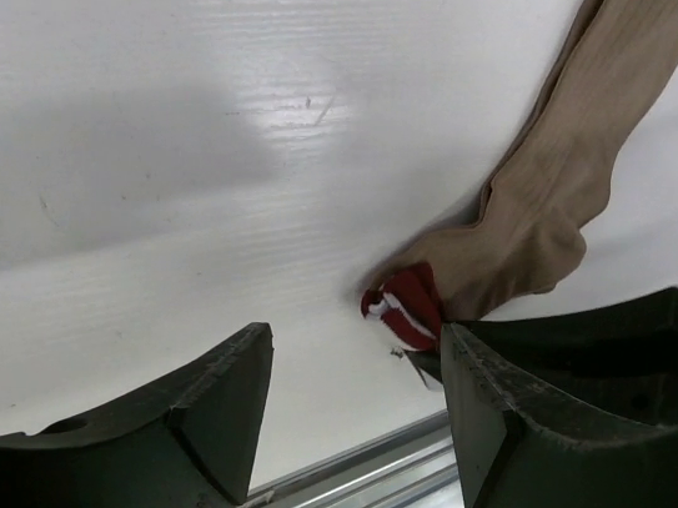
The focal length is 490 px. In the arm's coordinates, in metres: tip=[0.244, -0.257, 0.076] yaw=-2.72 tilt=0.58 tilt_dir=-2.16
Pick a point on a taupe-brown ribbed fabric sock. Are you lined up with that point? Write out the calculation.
Taupe-brown ribbed fabric sock: at (638, 21)
Going straight down, the gripper lands at: (279, 238)
Error right in the picture ~ 0.181 m
Error up in the picture ~ 0.070 m
Picture right, in the arm's axes = (cos(yaw), sin(yaw)) = (cos(-2.72), sin(-2.72)) = (-0.912, -0.409)
Picture up, in the arm's axes = (-sin(yaw), cos(yaw)) = (0.409, -0.912)
Move = error right * picture right + error up * picture up = 0.181 * (-0.912, -0.409) + 0.070 * (0.409, -0.912) = (-0.136, -0.138) m
New position = tip + move = (0.244, -0.257) + (-0.136, -0.138) = (0.108, -0.395) m
Length of the move = sqrt((-0.136)**2 + (-0.138)**2) = 0.194 m
Lined up (within 0.02 m)? 0.194 >= 0.02, so no
